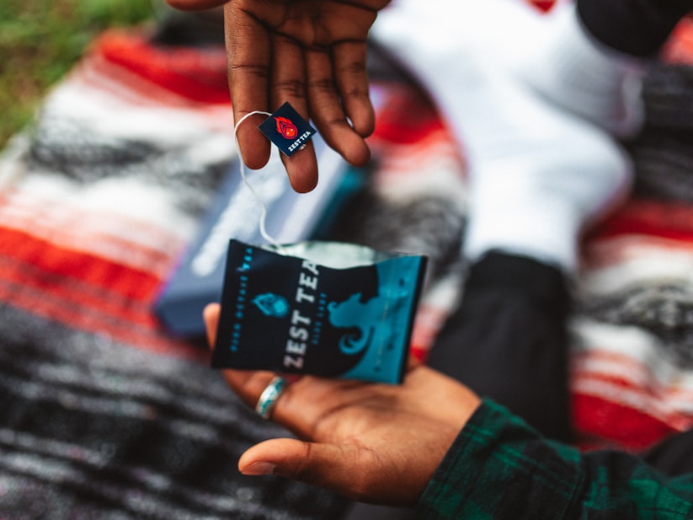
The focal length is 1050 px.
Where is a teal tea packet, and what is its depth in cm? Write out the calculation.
Pixel: (317, 311)
Endpoints: (223, 309), (414, 311)
Apparent size = √((414 − 223)² + (311 − 309)²) = 191 px
Real size ≈ 8.0 cm
Depth = focal length × real size ÷ apparent size = 1050 × 8.0 ÷ 191 = 44.0 cm
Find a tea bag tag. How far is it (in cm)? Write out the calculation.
Pixel: (286, 130)
Endpoints: (267, 118), (306, 142)
Apparent size = √((306 − 267)² + (142 − 118)²) = 46 px
Real size ≈ 1.7 cm
Depth = focal length × real size ÷ apparent size = 1050 × 1.7 ÷ 46 = 38.8 cm
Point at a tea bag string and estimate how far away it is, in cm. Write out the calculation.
Pixel: (247, 181)
Endpoints: (241, 116), (267, 241)
Apparent size = √((267 − 241)² + (241 − 116)²) = 128 px
Real size ≈ 5.4 cm
Depth = focal length × real size ÷ apparent size = 1050 × 5.4 ÷ 128 = 44.3 cm
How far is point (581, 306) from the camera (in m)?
0.611
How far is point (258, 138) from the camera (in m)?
0.394
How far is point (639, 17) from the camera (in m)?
0.574
